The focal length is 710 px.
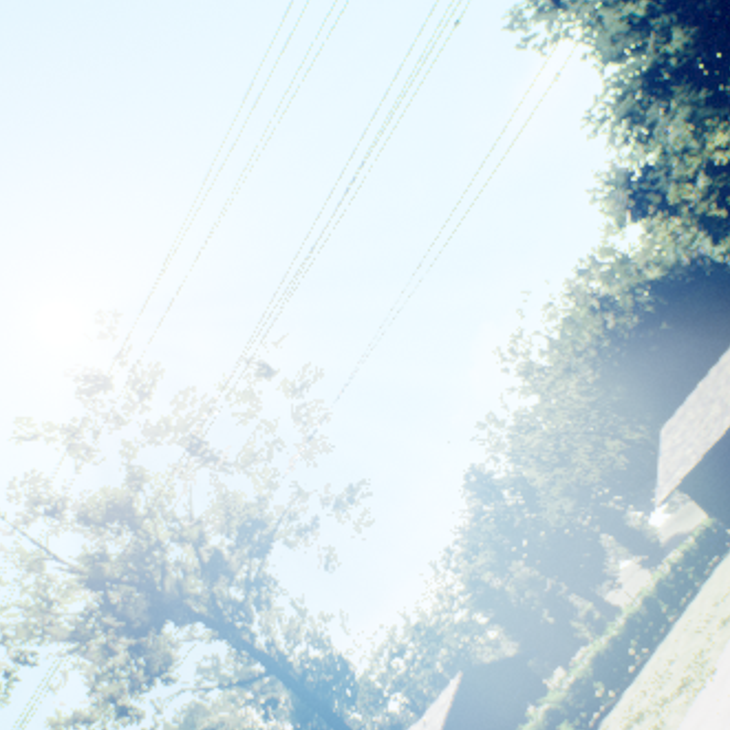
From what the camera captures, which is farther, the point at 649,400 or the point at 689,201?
the point at 689,201

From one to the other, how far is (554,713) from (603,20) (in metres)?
38.8

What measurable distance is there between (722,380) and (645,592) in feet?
67.6

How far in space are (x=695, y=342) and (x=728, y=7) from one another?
2030cm

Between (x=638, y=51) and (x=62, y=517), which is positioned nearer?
(x=62, y=517)

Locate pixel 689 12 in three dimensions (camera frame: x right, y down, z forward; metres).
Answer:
(17.33, -18.46, 41.13)

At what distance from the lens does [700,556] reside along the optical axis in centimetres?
5047

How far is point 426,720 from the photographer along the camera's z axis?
42200 mm

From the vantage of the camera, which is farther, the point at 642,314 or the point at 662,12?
the point at 642,314

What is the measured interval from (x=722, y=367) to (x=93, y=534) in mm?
26045

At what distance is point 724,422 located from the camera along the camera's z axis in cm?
2517

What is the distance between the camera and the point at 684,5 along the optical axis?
43.4m

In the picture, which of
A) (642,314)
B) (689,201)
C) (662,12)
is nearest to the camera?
(662,12)

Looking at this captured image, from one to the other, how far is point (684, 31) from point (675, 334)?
1879 cm

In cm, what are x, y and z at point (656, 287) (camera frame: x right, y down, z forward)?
(2100, -507, 5285)

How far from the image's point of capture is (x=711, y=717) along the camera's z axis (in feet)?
53.1

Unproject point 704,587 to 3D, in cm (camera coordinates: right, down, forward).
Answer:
(2024, 1359, 4134)

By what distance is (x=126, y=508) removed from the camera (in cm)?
2368

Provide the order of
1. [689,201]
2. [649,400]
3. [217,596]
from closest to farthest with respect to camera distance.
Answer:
[217,596] < [649,400] < [689,201]

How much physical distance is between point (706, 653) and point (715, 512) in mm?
5441

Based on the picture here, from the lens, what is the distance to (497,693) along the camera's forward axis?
41764mm

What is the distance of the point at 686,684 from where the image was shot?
21503 millimetres

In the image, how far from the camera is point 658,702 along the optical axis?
23.5m
